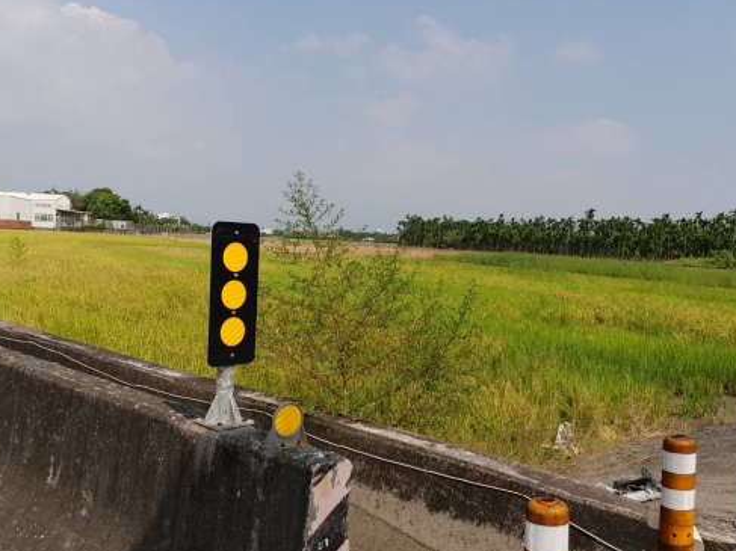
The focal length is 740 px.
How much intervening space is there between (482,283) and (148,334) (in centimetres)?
1800

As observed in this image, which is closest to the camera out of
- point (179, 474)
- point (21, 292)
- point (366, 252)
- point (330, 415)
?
point (179, 474)

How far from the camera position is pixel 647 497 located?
4390mm

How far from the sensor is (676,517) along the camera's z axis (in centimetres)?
253

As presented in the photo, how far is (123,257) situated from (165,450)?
29.7m

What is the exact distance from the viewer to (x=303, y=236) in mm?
5203

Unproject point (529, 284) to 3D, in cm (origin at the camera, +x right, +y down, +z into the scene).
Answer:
(573, 33, 2596)

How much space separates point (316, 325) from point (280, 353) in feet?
1.19

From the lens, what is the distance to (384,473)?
383cm

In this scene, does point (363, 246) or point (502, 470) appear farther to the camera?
point (363, 246)

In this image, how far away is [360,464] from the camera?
3.97 m

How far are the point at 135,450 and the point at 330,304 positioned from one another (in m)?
2.04

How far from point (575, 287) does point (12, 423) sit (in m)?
23.1

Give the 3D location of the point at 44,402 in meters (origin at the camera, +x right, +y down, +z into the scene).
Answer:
(-1.64, 0.65, 3.78)

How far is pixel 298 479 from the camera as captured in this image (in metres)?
2.43

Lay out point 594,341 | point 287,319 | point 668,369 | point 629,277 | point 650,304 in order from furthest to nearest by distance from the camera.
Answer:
point 629,277 → point 650,304 → point 594,341 → point 668,369 → point 287,319

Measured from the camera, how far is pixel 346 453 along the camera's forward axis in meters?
4.04

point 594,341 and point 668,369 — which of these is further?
point 594,341

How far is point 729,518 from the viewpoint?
4.16m

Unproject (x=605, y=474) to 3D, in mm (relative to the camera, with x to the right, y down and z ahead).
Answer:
(1774, 1492, 5424)

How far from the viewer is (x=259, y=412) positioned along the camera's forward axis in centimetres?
445

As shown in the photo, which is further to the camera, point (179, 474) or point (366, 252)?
point (366, 252)

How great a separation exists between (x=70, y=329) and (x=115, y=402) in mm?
6333
